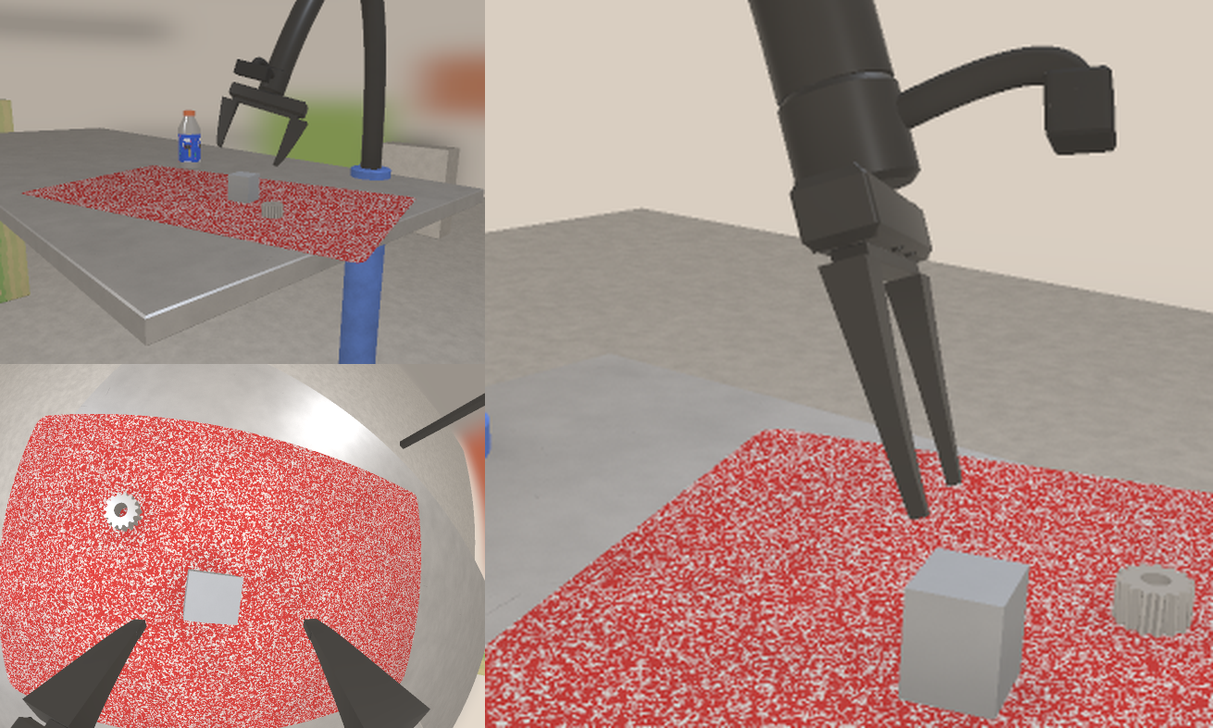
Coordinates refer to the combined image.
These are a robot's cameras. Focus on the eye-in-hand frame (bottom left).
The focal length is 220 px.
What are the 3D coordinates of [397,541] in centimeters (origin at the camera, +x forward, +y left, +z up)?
(28.7, -25.1, 0.3)

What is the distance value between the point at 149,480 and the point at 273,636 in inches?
8.23

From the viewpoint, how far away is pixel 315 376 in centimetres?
148.8

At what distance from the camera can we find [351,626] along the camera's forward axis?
0.813ft

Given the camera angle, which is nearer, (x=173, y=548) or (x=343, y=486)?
(x=173, y=548)

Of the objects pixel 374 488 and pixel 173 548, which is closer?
pixel 173 548

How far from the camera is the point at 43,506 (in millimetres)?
160

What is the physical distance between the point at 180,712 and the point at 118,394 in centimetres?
38.2

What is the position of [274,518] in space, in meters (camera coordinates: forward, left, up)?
(0.229, -0.034, 0.030)

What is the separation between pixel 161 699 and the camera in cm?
18.0

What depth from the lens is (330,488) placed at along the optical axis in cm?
25.4

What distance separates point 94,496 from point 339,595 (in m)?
0.299

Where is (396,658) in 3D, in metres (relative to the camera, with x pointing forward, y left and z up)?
(0.275, -0.270, -0.200)

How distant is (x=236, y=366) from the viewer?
0.237 m

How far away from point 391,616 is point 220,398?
1.314ft

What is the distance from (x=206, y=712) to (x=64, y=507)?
0.271 meters

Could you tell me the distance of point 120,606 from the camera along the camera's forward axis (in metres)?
0.180

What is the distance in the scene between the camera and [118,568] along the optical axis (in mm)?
182

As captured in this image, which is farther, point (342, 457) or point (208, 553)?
point (342, 457)

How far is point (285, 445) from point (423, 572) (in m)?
0.349

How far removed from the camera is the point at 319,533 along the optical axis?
0.798 ft
